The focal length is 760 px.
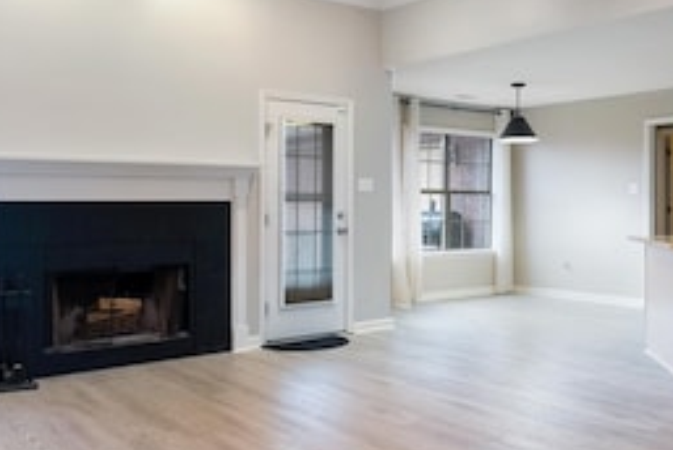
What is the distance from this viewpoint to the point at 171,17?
5.83m

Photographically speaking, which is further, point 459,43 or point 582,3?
point 459,43

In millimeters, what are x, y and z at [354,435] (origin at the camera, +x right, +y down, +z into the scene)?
(109, 1073, 3886)

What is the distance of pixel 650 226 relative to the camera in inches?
334

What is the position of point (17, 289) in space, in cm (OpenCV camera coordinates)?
(-207, 42, 521)

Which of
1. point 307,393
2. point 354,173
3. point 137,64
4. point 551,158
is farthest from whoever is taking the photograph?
point 551,158

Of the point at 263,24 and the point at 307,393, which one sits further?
the point at 263,24

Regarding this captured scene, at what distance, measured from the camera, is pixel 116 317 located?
5.79 meters

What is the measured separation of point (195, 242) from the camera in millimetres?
5932

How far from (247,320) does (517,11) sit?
3.21m

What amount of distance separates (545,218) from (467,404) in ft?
19.0

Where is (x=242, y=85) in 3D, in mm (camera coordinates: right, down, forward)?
(-733, -1130, 6161)

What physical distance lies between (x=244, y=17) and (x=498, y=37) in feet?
6.72

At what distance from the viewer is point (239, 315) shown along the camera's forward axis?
6151 mm

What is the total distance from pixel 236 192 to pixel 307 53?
138cm

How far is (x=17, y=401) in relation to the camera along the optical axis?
4752 mm

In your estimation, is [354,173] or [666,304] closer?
[666,304]

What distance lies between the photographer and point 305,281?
662 centimetres

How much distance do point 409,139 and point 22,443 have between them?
19.7 ft

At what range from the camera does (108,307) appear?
18.9 ft

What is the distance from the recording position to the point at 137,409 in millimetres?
4494

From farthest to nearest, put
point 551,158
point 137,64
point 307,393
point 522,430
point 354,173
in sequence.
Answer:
point 551,158 > point 354,173 > point 137,64 > point 307,393 > point 522,430

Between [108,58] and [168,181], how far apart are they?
38.3 inches
